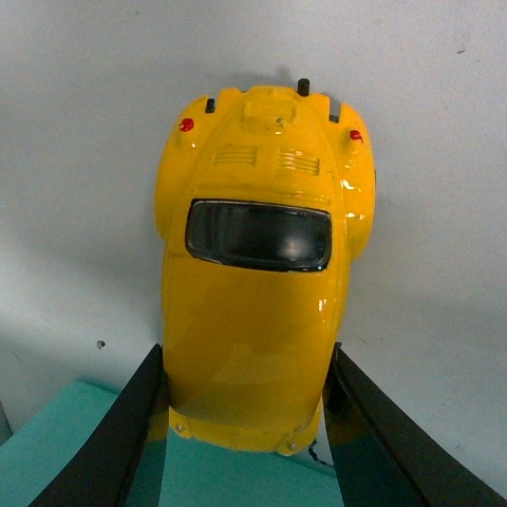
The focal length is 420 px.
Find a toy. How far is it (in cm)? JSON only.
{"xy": [265, 195], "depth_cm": 7.3}
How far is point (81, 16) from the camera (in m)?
0.10
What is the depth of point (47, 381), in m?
0.19
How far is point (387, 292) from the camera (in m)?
0.10
